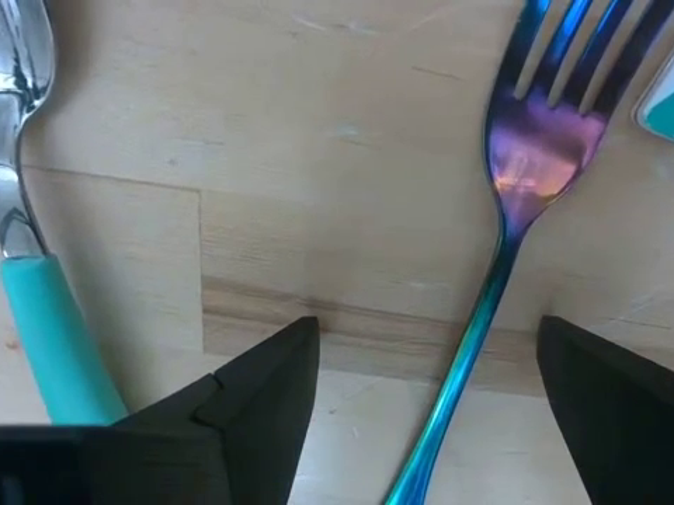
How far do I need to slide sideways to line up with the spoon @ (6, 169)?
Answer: left 90 millimetres
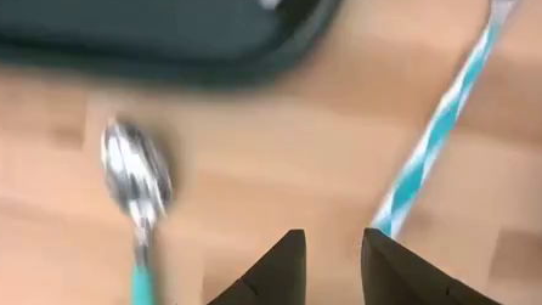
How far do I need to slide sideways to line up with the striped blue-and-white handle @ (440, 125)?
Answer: right 65 millimetres
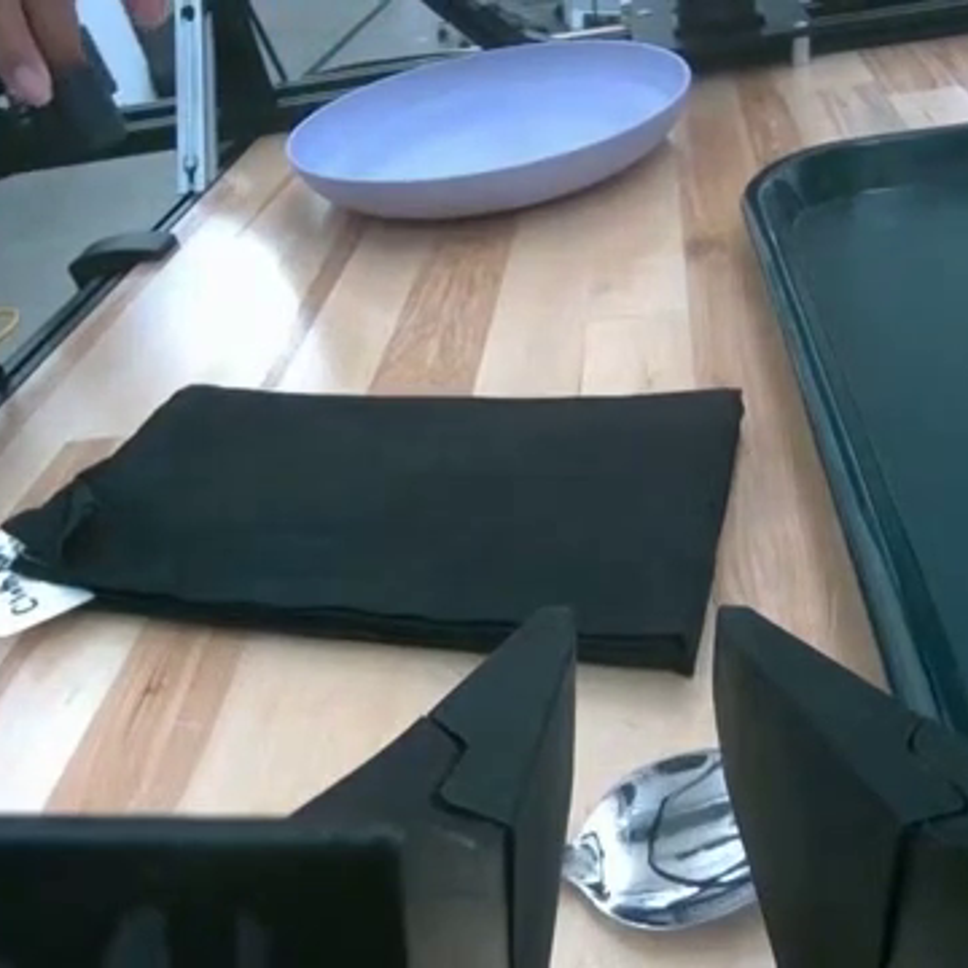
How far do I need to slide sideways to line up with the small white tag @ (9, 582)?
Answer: left 188 millimetres
